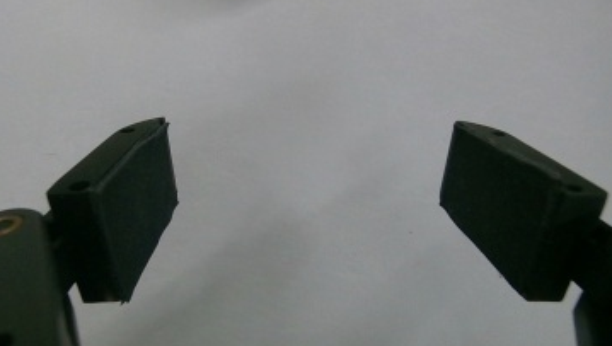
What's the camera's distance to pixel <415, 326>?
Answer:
Around 12.8 cm.
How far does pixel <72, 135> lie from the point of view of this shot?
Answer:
Depth: 15.5 cm.
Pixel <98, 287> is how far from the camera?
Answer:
About 7.4 cm from the camera.
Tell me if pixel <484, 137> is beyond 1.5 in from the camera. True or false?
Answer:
True.
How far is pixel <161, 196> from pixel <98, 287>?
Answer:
Best guess: 2.7 cm.
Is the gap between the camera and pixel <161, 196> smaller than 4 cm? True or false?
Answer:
False.
